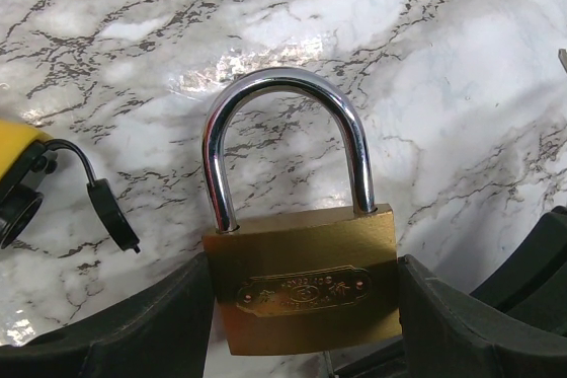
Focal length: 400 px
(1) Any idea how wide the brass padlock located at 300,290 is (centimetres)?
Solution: About 5.3 centimetres across.
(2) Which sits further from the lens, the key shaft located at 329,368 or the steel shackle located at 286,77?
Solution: The farther one is the key shaft.
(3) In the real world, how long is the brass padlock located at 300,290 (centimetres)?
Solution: It's about 9.9 centimetres long.
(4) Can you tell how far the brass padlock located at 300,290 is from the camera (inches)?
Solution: Roughly 5.5 inches.
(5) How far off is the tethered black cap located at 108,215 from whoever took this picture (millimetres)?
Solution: Approximately 111 millimetres.
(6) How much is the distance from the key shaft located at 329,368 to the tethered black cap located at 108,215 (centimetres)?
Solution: Straight line: 10.8 centimetres.
